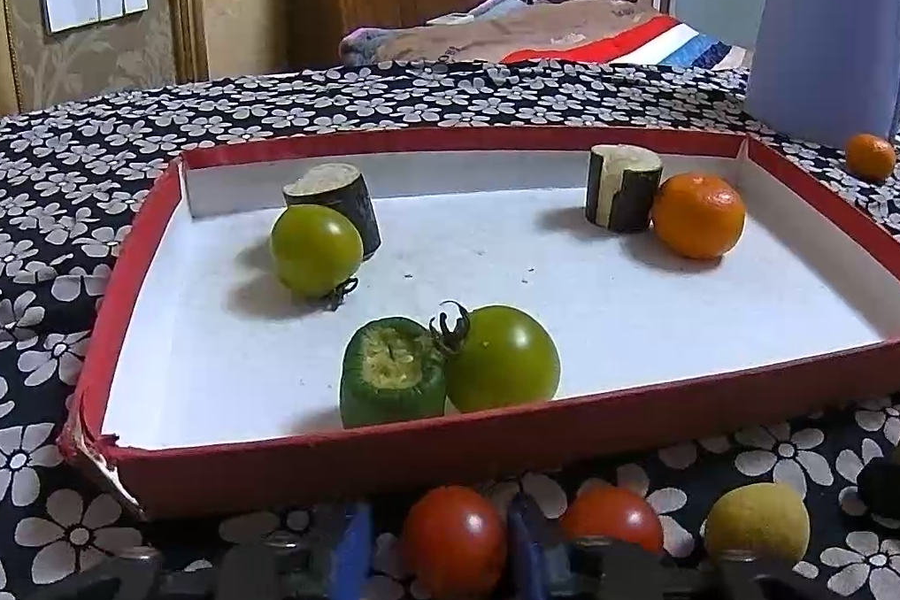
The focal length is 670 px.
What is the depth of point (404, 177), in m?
0.317
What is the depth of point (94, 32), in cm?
80.4
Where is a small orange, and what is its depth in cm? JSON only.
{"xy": [871, 157], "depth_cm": 41.7}
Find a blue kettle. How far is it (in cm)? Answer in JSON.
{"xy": [835, 20], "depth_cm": 44.2}
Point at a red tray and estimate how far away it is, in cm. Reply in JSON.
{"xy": [534, 449], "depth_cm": 17.3}
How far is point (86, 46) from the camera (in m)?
0.803
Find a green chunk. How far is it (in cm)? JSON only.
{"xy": [389, 373], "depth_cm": 17.7}
